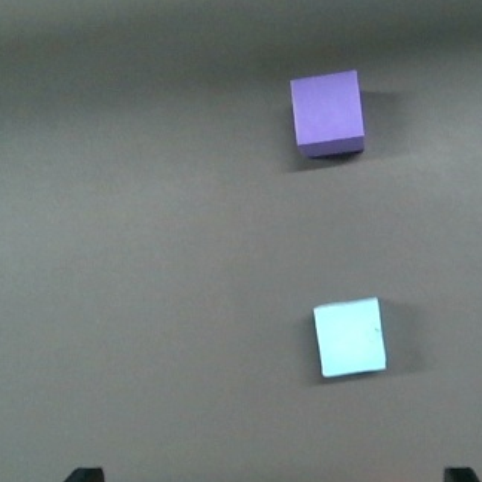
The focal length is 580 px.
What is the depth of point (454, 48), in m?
0.559
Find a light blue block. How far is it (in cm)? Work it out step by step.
Pixel: (348, 326)
Edges: (345, 302), (355, 372)
Span in pixels = √((355 − 345)² + (372 − 302)²) = 71 px
Real span ≈ 6.4 cm
Depth = focal length × real span ÷ span in pixels = 580 × 6.4 ÷ 71 = 52.3 cm
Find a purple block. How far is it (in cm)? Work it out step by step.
Pixel: (329, 118)
Edges: (323, 76), (332, 153)
Span in pixels = √((332 − 323)² + (153 − 76)²) = 78 px
Real span ≈ 6.9 cm
Depth = focal length × real span ÷ span in pixels = 580 × 6.9 ÷ 78 = 51.3 cm
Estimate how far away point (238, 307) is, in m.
0.589
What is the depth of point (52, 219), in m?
0.611
